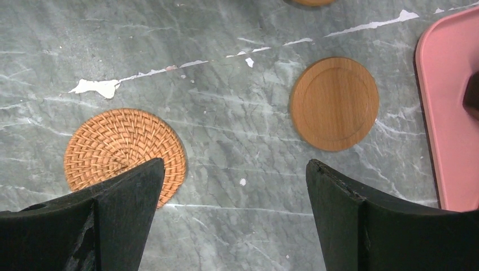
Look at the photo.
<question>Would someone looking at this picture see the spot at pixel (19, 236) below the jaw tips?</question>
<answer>Yes</answer>
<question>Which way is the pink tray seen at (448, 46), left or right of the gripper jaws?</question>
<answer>Right</answer>
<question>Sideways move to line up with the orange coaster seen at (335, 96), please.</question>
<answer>Right: 9.2 cm</answer>
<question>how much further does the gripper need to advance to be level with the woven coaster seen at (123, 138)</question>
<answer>4.9 cm</answer>
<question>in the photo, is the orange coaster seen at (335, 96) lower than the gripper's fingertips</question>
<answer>No</answer>
